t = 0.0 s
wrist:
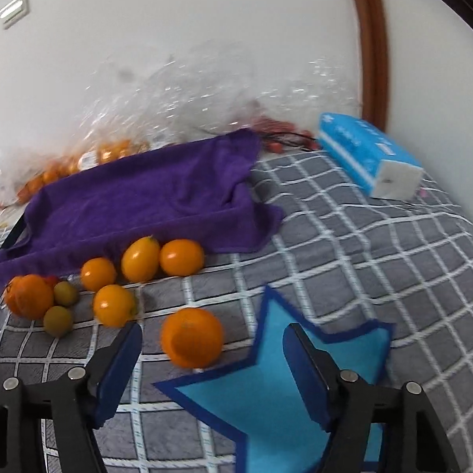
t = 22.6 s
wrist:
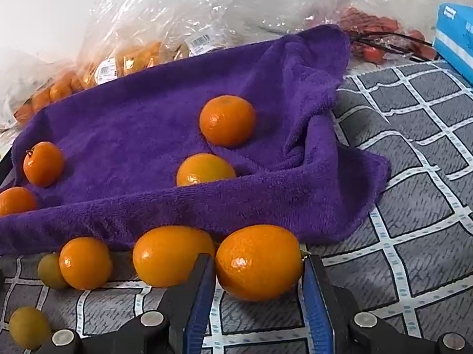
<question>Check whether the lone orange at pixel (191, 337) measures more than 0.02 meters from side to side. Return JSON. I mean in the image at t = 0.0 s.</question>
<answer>{"result": true}</answer>
